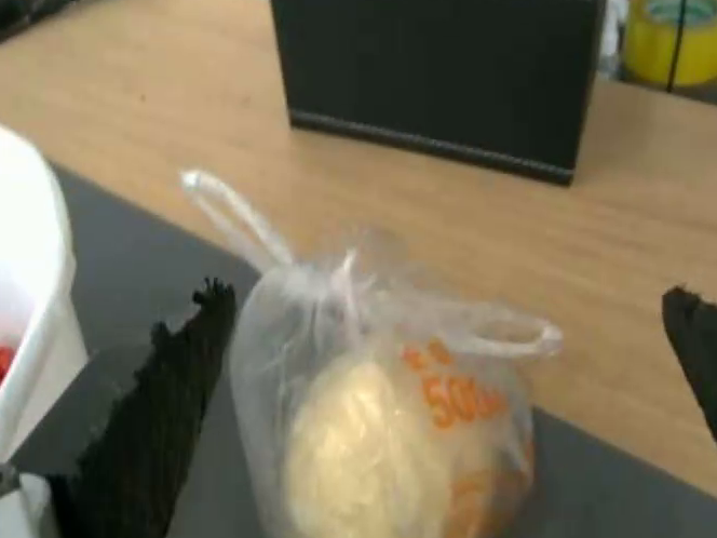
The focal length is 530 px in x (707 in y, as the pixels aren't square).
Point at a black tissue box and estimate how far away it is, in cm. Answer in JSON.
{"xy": [440, 34], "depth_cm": 30.6}
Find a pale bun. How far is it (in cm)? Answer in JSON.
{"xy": [388, 456], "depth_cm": 16.9}
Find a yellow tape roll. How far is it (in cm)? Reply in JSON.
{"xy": [691, 30], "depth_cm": 60.2}
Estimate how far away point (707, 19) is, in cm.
61.5
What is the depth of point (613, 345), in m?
0.254
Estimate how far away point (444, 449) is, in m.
0.175
